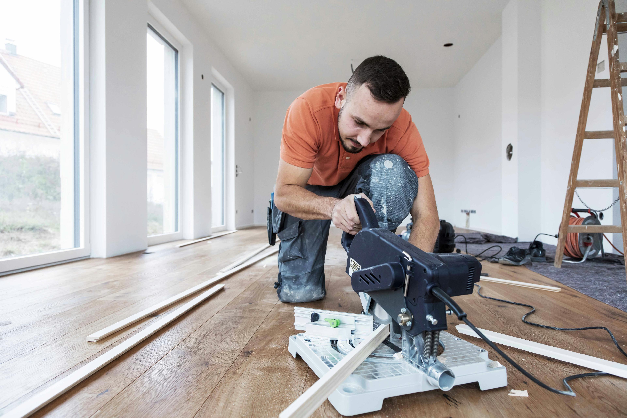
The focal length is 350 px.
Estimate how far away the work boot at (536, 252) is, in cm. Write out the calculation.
Edge pixels: (537, 240), (537, 261)
Real span: about 16.7 cm
Apparent span = 261 - 240 = 21 px
Distance = focal length * real span / apparent span = 350 * 16.7 / 21 = 278.3 cm
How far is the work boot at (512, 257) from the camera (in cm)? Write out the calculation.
Edge pixels: (499, 258), (530, 261)
Real span: about 23.5 cm
Apparent span = sqrt((530 - 499)^2 + (261 - 258)^2) = 31 px
Distance = focal length * real span / apparent span = 350 * 23.5 / 31 = 265.3 cm
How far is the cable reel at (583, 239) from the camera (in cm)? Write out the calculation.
Edge pixels: (581, 209), (581, 258)
Real span: about 37.4 cm
Apparent span = 258 - 209 = 49 px
Distance = focal length * real span / apparent span = 350 * 37.4 / 49 = 267.1 cm
